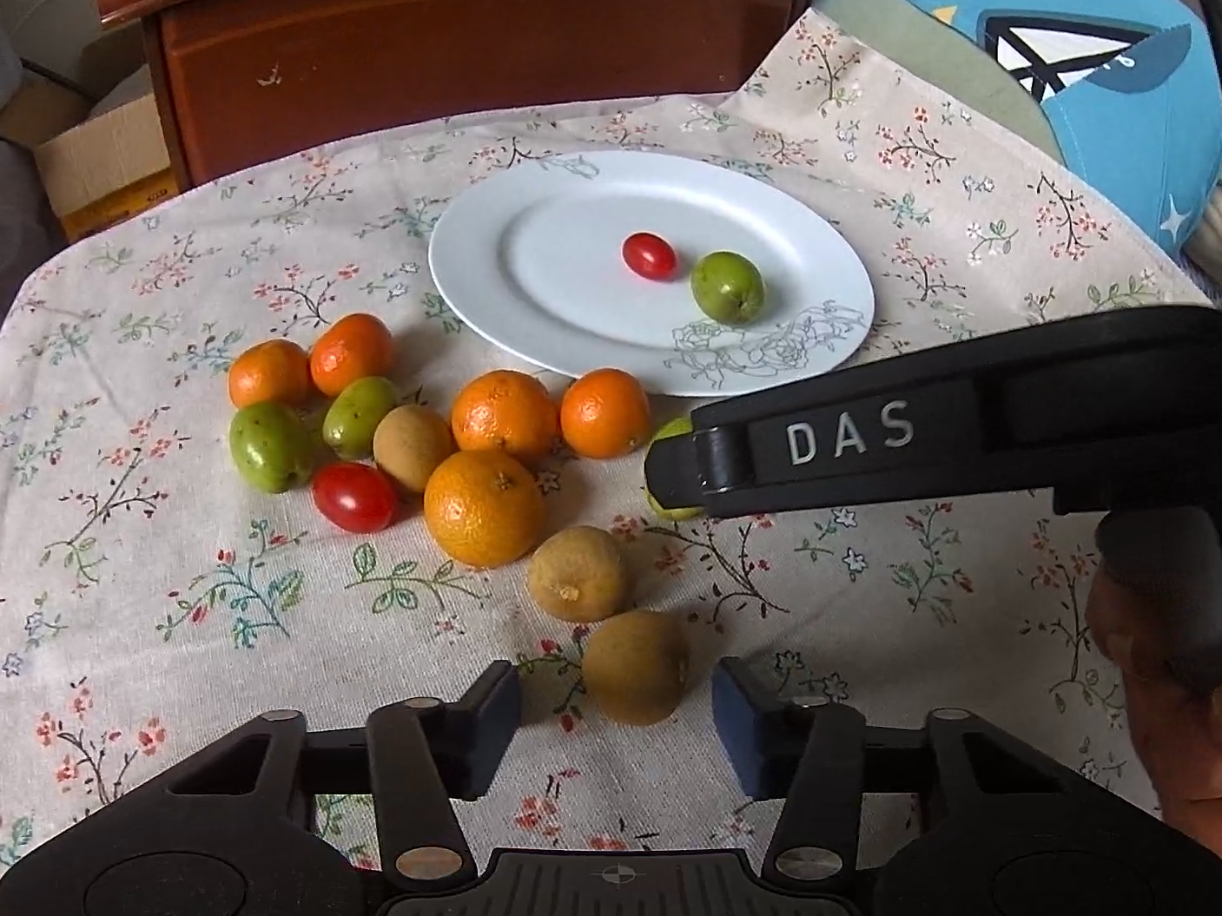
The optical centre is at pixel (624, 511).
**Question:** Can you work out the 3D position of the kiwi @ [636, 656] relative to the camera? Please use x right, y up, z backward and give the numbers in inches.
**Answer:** (0.1, -1.3, -6.1)

